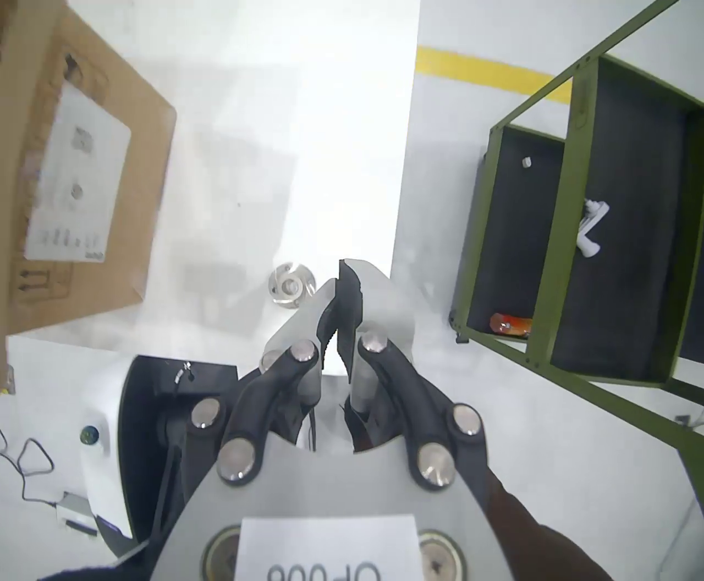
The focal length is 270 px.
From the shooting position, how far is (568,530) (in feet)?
3.549

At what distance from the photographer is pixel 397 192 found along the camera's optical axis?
1.043ft

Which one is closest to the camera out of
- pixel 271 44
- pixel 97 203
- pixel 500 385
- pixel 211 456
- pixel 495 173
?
pixel 211 456

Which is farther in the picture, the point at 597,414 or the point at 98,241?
the point at 597,414

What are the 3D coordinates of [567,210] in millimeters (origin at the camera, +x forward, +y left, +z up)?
(503, -450, 147)

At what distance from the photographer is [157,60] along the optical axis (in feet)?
0.956

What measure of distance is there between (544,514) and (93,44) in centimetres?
183.3

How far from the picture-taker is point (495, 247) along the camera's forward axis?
82.4 centimetres

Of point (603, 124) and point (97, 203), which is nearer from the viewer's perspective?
point (97, 203)

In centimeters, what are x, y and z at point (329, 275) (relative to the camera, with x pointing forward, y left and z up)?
(32.5, 1.7, 1.0)

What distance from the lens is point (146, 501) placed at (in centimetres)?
64.6

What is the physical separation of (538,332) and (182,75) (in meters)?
0.726

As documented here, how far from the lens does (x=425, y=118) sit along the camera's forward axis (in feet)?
3.003

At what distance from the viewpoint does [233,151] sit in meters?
0.307

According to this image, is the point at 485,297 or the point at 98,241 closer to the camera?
the point at 98,241

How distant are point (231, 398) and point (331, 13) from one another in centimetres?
41.8

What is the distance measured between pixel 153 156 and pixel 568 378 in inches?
27.63

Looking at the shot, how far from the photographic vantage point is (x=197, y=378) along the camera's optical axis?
70.0cm

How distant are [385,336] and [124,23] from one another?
1.570 feet

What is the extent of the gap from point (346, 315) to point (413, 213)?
2.962 ft

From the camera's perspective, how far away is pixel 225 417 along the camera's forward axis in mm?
69

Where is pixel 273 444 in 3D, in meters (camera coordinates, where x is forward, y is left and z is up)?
(0.062, 0.016, -0.037)

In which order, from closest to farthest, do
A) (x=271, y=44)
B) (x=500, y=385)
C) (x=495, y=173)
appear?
(x=271, y=44) → (x=495, y=173) → (x=500, y=385)
